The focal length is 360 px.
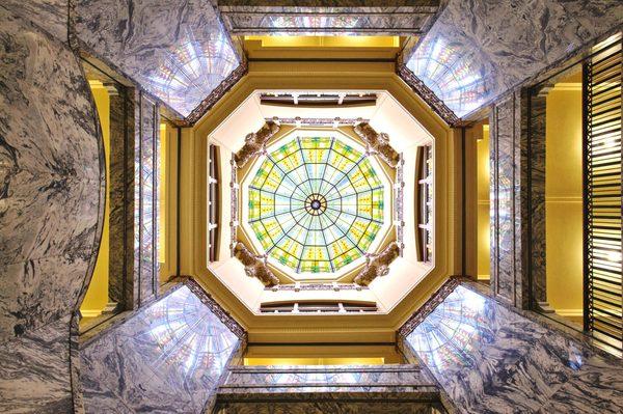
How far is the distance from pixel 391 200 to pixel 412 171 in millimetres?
2691

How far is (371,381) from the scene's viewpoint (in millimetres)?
7727

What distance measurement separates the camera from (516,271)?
6.39m

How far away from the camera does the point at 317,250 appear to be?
16.1 metres

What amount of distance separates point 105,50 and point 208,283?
6316 mm

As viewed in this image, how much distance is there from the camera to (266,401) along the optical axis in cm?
747

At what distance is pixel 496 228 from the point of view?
7012mm

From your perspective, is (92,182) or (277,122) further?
(277,122)

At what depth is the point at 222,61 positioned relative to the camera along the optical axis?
8078mm

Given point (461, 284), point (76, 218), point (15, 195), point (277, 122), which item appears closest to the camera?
point (15, 195)

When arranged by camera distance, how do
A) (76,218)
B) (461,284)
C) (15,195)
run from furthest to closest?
(461,284) → (76,218) → (15,195)

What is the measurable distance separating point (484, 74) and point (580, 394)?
210 inches

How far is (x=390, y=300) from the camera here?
34.7 ft

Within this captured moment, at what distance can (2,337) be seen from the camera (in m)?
3.38

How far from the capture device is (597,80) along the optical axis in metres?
4.95

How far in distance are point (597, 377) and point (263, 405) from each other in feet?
19.1

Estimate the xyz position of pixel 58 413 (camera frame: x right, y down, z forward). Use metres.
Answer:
(-2.72, 2.23, 3.89)

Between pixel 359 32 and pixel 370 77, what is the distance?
1.56 meters

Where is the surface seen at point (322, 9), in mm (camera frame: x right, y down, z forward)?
(213, -3855, 7055)

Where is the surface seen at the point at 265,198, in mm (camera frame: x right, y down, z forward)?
(-1993, -358, 15570)

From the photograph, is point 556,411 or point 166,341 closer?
point 556,411

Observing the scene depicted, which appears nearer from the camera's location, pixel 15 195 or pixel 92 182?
pixel 15 195

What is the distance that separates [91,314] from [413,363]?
8.25 meters
